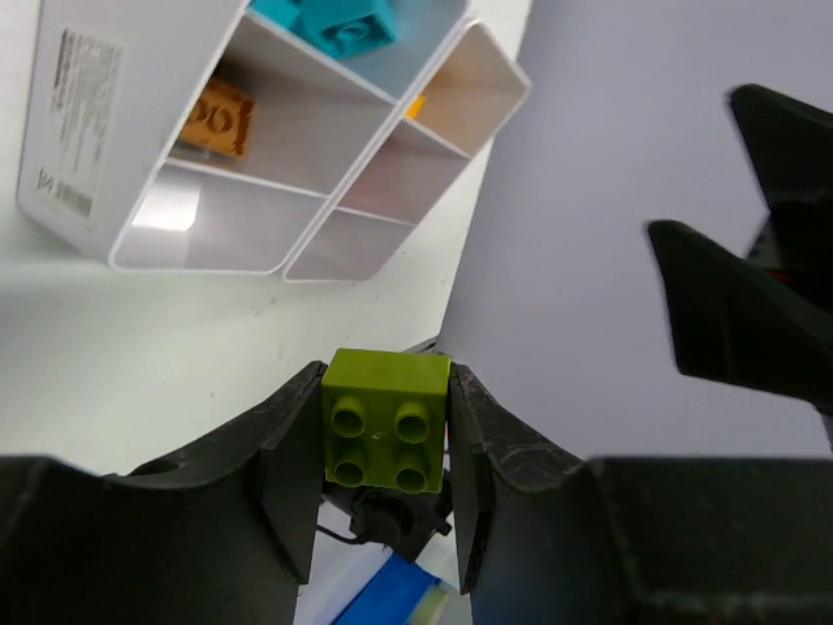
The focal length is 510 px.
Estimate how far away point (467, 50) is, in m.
0.26
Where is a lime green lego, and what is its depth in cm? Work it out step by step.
Pixel: (385, 419)
Opposite edges: (378, 488), (387, 351)
Span in the image = sqrt((387 - 378)**2 + (488 - 351)**2) = 137 px
True span ~ 3.6 cm
Depth = focal length * true span / span in the image = 510 * 3.6 / 137 = 13.4 cm
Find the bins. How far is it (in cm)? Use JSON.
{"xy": [91, 208], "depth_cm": 19.1}
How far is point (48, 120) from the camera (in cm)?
20.1
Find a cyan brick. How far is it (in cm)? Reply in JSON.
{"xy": [341, 20], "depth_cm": 20.2}
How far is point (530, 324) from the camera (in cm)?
70.1
